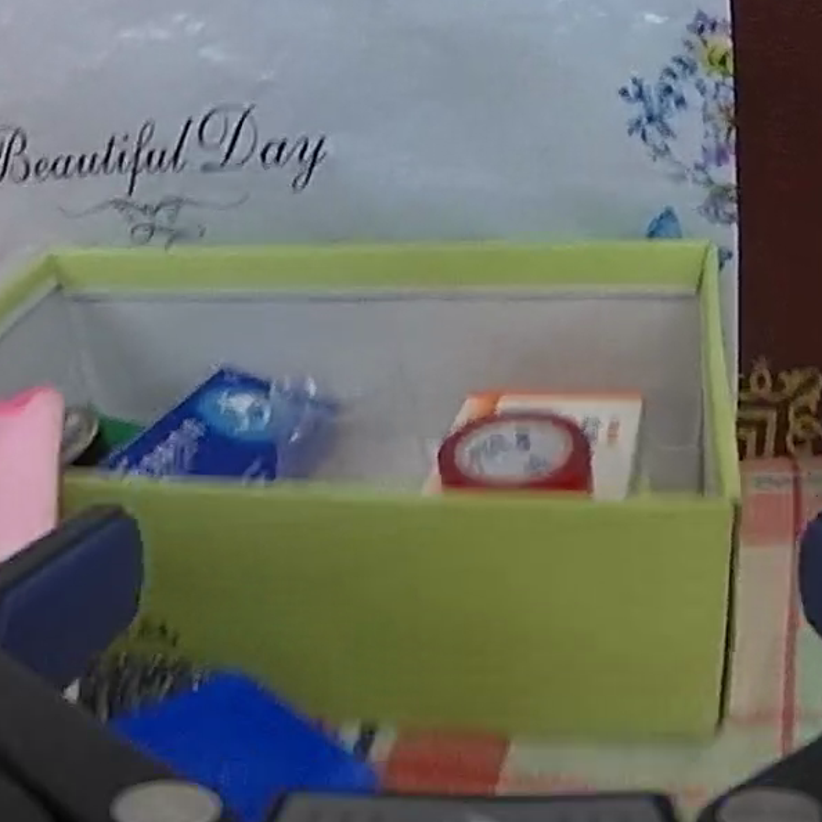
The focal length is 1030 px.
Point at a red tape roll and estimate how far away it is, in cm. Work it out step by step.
Position in the image: (521, 451)
Edge pixels: (439, 450), (591, 452)
Size in pixels = √((591 − 439)² + (452 − 450)²) = 152 px
Physical size ≈ 4.7 cm
Distance from the camera = focal length × physical size ÷ size in pixels = 1030 × 4.7 ÷ 152 = 31.8 cm
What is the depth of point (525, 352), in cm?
39.1
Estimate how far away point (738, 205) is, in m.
0.370
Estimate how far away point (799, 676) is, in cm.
28.0
